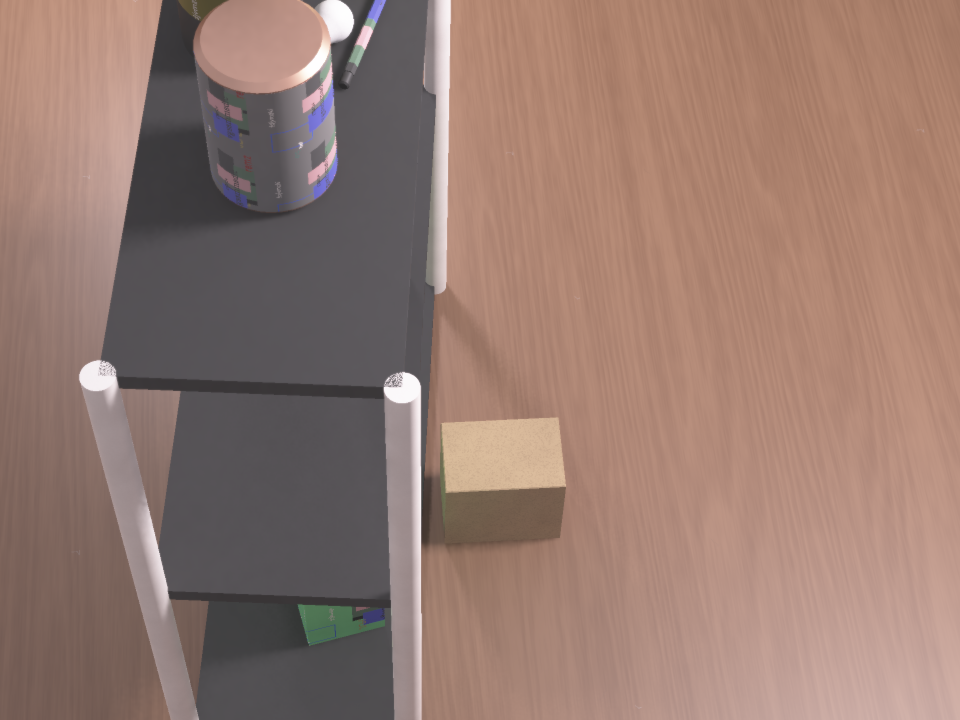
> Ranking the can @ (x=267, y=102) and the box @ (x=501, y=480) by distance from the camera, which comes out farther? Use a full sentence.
Depth comparison of the can @ (x=267, y=102) and the box @ (x=501, y=480): the farther is the box.
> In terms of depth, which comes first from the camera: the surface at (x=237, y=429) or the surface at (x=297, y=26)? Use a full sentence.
The nearer to the camera, of the surface at (x=237, y=429) and the surface at (x=297, y=26), is the surface at (x=297, y=26).
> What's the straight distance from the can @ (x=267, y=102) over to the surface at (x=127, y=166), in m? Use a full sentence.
Between the can @ (x=267, y=102) and the surface at (x=127, y=166), the distance is 0.80 meters.
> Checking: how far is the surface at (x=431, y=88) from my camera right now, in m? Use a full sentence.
The distance from the camera to the surface at (x=431, y=88) is 1.50 meters.
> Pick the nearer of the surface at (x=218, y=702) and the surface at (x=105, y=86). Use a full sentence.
In this photo, of the surface at (x=218, y=702) and the surface at (x=105, y=86), the one closer to the camera is the surface at (x=218, y=702).
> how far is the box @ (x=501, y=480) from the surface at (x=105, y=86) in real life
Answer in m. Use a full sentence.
Measured in 3D, the distance from the surface at (x=105, y=86) to the box @ (x=501, y=480) is 0.62 meters.
